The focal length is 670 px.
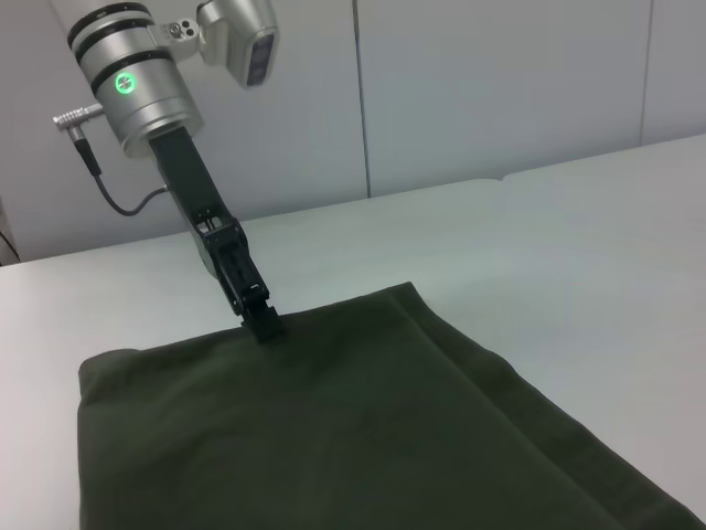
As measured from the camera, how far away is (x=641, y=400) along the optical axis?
0.394 metres

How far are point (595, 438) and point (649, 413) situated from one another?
4.3 cm

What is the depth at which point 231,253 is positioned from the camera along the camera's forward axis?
17.30 inches

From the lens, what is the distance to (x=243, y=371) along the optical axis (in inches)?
17.71

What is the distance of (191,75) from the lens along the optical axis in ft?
2.353

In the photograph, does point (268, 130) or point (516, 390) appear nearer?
point (516, 390)

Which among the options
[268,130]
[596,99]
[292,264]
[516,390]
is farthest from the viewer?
[596,99]

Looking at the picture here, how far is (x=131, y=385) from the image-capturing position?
45.4cm

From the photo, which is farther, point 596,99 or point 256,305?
point 596,99

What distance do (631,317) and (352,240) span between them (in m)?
0.290

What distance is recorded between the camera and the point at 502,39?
2.642 ft

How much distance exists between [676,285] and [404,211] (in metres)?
0.310

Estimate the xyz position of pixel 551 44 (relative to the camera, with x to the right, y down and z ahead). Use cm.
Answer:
(23.5, -27.3, 82.7)

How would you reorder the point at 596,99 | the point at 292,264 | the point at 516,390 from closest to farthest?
the point at 516,390, the point at 292,264, the point at 596,99

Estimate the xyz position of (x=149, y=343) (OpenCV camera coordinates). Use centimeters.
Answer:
(-16.1, 5.9, 51.6)

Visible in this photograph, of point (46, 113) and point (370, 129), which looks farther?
point (370, 129)

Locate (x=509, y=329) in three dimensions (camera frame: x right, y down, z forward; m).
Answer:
(0.109, 0.045, 0.486)

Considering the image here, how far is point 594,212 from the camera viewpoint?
2.266ft

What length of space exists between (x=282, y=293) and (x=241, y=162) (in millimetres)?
243

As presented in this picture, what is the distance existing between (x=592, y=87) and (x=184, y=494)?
0.736 m

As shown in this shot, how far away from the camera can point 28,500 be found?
365 mm

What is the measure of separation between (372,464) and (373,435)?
24 mm

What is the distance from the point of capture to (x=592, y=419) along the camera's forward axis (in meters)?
0.381
